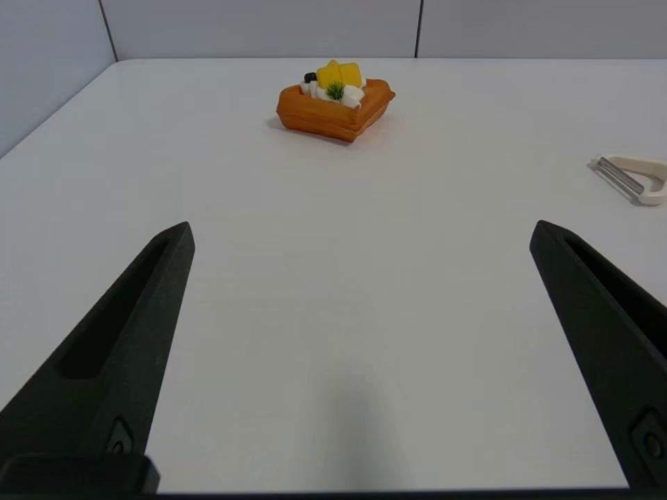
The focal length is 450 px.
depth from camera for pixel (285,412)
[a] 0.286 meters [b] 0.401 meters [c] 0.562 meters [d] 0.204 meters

[d] 0.204 meters

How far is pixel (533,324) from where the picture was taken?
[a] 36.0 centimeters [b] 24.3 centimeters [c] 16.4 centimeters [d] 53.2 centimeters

[b] 24.3 centimeters

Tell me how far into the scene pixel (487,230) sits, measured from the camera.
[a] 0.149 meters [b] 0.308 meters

[b] 0.308 meters

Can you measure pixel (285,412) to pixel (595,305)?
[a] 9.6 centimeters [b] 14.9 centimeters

[b] 14.9 centimeters

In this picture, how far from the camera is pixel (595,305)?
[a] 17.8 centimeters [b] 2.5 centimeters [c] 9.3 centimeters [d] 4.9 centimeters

[c] 9.3 centimeters

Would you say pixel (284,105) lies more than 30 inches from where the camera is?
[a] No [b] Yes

[a] No

